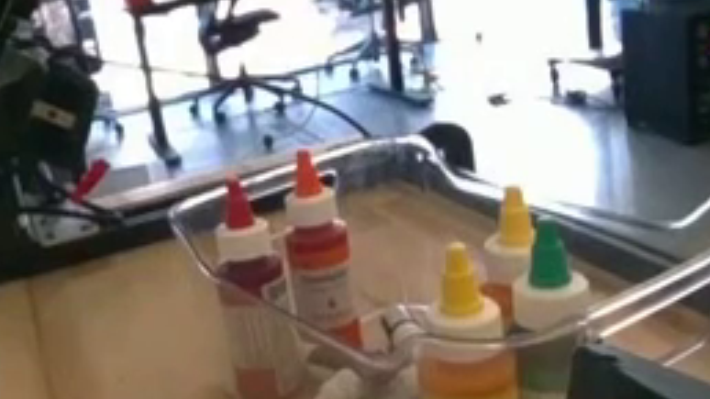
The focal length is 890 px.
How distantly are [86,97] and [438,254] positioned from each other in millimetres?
268

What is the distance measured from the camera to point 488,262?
37.9 centimetres

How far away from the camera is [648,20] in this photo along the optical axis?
3696 mm

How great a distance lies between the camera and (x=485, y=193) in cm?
72.7

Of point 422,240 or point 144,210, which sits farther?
point 144,210

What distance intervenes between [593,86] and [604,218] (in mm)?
4056

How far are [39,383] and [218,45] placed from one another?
4.382 m

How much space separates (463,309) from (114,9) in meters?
4.626

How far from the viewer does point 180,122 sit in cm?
491.1

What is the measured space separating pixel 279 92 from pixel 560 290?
466.0cm

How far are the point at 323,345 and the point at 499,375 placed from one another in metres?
0.113

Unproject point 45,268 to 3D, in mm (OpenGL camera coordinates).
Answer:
(-260, -57, -724)

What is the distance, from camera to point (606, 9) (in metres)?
4.590

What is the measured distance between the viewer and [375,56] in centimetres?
513.2

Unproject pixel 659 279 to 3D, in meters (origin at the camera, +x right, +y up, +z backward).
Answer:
(0.107, -0.029, -0.341)

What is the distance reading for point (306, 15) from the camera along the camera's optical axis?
4.949m

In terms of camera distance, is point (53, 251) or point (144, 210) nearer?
point (53, 251)

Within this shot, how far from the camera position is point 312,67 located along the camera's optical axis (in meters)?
5.009

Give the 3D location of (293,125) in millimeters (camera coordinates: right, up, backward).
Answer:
(-328, 374, -4591)

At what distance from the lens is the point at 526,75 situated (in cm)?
485.0
